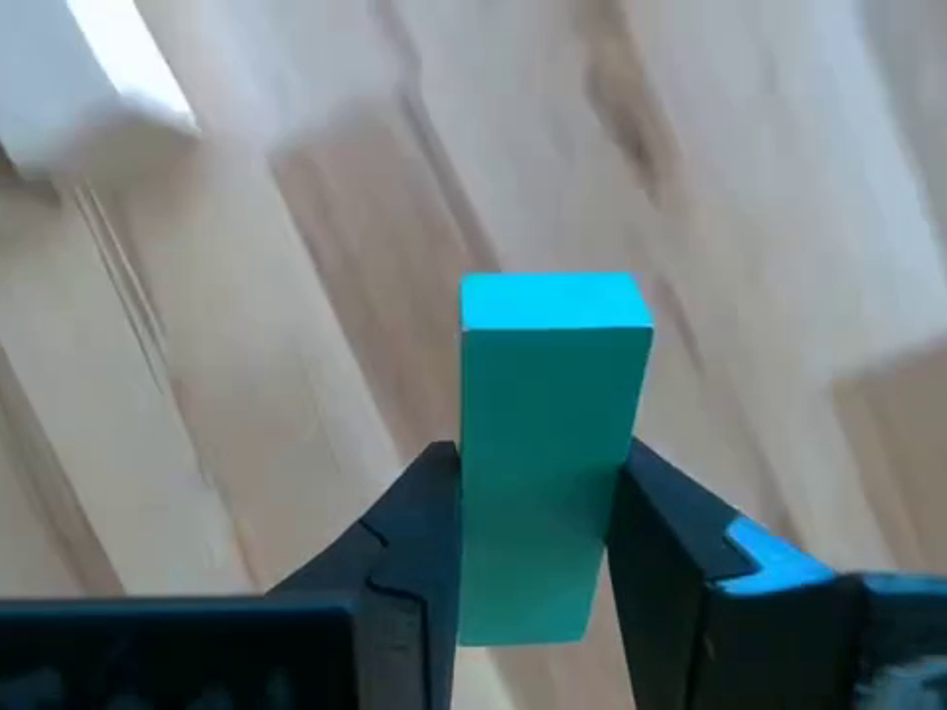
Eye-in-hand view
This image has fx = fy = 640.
### Give me the depth of the green block at (557, 326).
A: 79mm B: 142mm
A: 79mm

### Looking at the picture, what's the actual width of the green block at (557, 326) (millimetres)?
23mm

